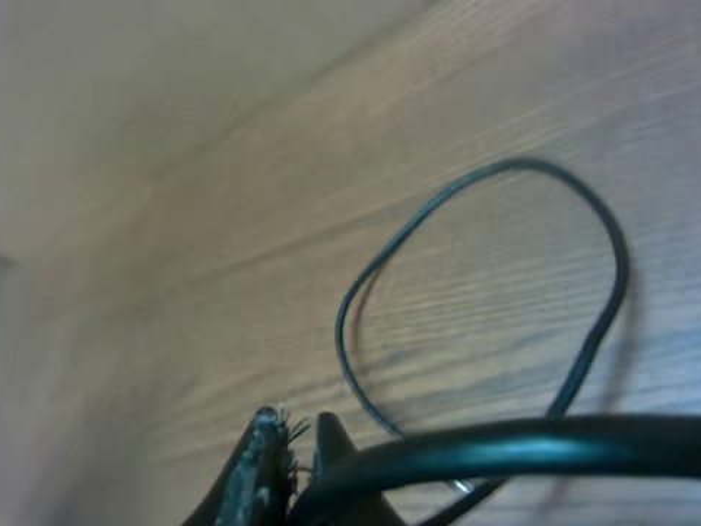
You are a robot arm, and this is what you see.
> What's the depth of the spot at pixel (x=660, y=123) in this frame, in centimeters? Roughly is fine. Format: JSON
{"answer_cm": 22}
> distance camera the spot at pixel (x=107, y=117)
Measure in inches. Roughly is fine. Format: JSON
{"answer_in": 18}
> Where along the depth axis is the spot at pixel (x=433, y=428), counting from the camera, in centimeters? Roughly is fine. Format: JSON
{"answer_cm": 23}
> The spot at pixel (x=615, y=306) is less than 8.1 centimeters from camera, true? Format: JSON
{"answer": false}
